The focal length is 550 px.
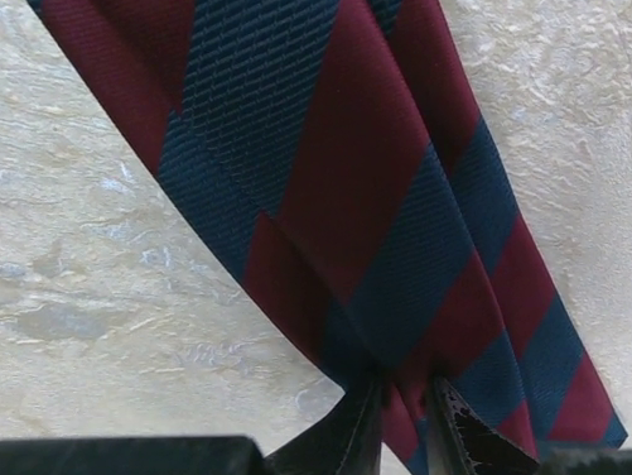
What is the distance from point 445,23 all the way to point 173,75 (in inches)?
1.89

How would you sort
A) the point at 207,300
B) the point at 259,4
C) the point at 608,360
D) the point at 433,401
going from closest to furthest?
the point at 259,4 → the point at 433,401 → the point at 207,300 → the point at 608,360

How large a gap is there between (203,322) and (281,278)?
0.03 meters

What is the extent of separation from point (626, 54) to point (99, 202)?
0.360 ft

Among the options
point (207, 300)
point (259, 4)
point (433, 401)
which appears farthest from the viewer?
point (207, 300)

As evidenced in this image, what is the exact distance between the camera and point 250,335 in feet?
0.46

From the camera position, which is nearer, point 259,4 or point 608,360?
point 259,4

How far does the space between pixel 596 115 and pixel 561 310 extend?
0.05 metres

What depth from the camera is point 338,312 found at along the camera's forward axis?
0.419ft

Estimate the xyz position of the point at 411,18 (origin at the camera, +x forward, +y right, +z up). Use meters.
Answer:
(0.094, 0.017, 0.038)

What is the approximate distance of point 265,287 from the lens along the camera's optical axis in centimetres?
12.3

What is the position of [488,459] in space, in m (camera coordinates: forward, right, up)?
(0.077, 0.025, -0.033)

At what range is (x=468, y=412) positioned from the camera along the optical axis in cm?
10.1

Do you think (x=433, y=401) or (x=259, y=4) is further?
(x=433, y=401)

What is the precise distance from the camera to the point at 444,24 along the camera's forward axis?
9.6 centimetres

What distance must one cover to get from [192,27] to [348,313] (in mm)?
67

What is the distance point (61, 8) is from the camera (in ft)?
0.30

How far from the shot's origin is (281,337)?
0.465 feet

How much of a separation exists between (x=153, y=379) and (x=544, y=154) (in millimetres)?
110

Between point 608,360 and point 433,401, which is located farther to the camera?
point 608,360

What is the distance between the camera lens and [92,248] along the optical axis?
123 millimetres

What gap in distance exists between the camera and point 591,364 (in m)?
0.15

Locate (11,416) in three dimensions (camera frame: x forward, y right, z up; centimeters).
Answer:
(15.2, -7.6, -4.5)
